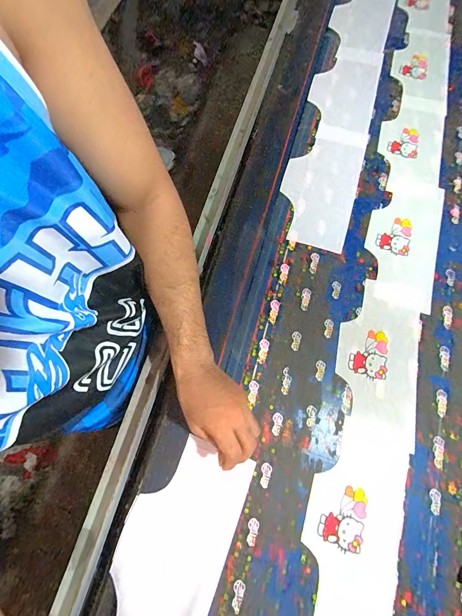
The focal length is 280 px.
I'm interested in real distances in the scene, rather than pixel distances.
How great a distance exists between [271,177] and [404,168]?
295 mm

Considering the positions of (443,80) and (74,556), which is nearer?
(74,556)

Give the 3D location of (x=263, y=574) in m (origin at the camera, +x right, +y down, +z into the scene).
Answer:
(0.046, 0.378, 0.403)

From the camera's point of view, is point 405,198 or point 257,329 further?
point 405,198

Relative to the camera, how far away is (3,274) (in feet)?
0.620

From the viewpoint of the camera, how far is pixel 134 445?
1.487ft

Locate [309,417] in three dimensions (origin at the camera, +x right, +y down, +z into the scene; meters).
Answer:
(0.128, 0.178, 0.464)

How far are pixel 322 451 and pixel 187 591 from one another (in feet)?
0.859

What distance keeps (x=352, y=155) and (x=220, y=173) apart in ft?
0.976

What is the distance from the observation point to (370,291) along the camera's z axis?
1.758 feet

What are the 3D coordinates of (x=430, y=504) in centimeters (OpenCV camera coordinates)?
(30.4, 29.9, 43.2)

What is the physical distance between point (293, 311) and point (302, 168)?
1.076ft

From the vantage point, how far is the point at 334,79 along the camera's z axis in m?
0.723

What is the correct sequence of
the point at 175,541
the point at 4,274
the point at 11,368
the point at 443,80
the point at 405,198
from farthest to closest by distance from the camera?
1. the point at 443,80
2. the point at 405,198
3. the point at 175,541
4. the point at 11,368
5. the point at 4,274

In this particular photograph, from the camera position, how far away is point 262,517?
16.71 inches

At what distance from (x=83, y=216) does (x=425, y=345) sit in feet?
1.837

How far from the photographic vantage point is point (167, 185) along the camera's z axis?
0.328 metres

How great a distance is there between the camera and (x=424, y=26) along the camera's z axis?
826mm

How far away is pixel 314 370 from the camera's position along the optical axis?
19.22 inches

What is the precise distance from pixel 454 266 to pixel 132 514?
2.364 feet

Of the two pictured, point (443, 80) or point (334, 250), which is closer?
point (334, 250)

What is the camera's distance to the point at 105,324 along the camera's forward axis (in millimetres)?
323

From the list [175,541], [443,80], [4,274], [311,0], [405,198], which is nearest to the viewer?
[4,274]
